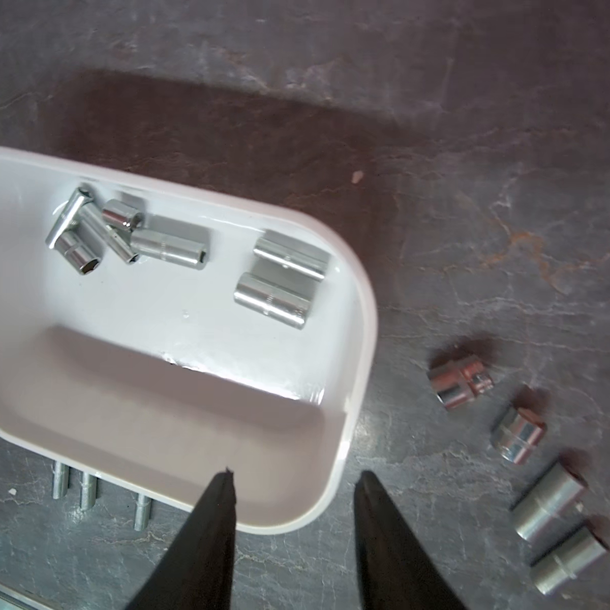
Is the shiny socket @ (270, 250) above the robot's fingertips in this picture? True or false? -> True.
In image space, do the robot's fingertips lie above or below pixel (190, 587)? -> Above.
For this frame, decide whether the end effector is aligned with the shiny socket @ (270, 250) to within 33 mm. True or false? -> True.
